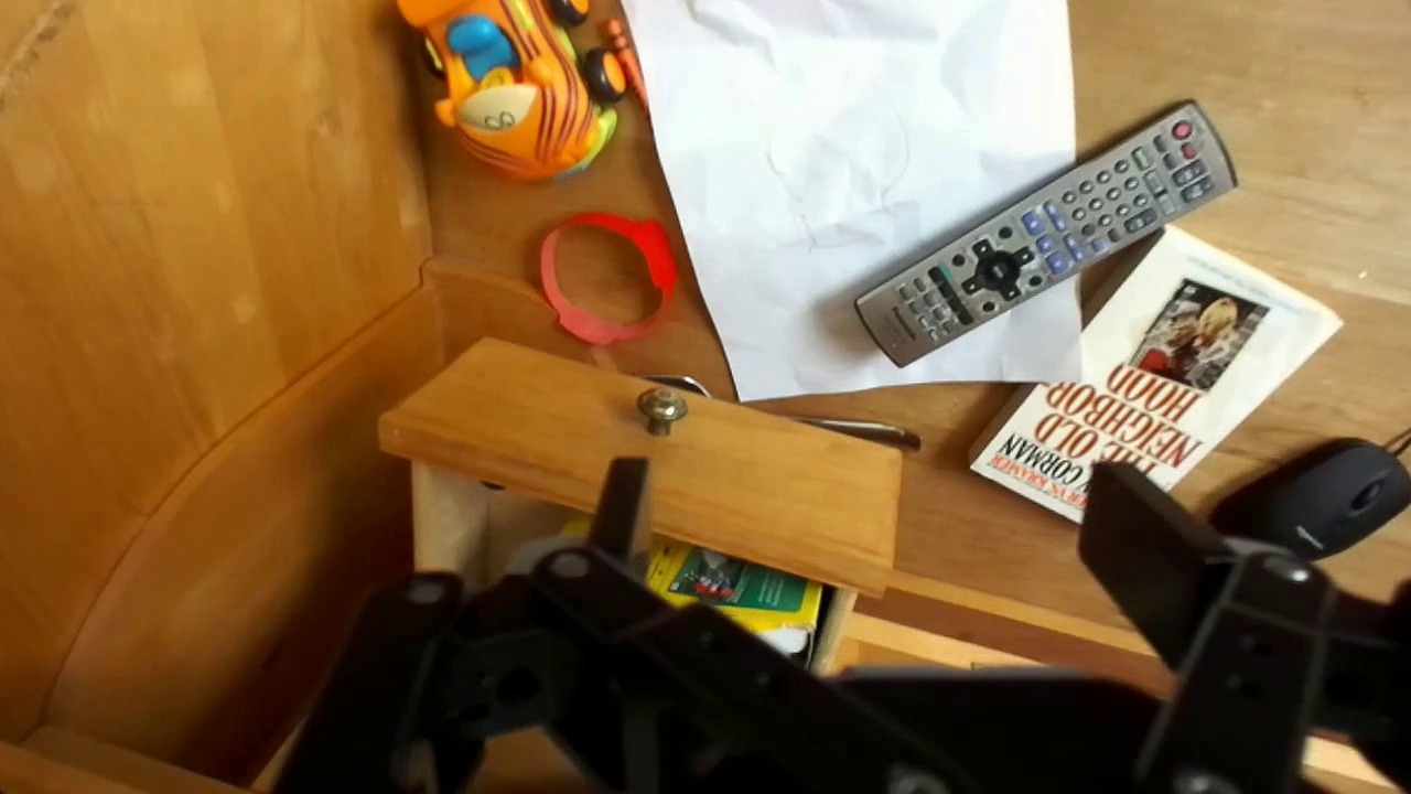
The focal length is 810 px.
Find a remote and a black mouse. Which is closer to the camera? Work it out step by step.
Remote: pixel (1163, 172), depth: about 39.8 cm
Black mouse: pixel (1325, 500), depth: about 45.8 cm
Comparison: 39.8 < 45.8
Answer: remote
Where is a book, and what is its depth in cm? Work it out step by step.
Location: (1203, 332)
Edge pixels: (1023, 495), (1259, 271)
Span in pixels = sqrt((1259 - 1023)^2 + (495 - 271)^2) = 325 px
Physical span: about 17.7 cm
Depth = focal length * physical span / span in pixels = 810 * 17.7 / 325 = 44.1 cm
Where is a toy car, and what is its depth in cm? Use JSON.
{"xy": [531, 117], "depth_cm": 41.7}
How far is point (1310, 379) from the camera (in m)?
0.448
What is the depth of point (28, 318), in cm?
29.2
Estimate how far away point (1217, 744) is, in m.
0.074
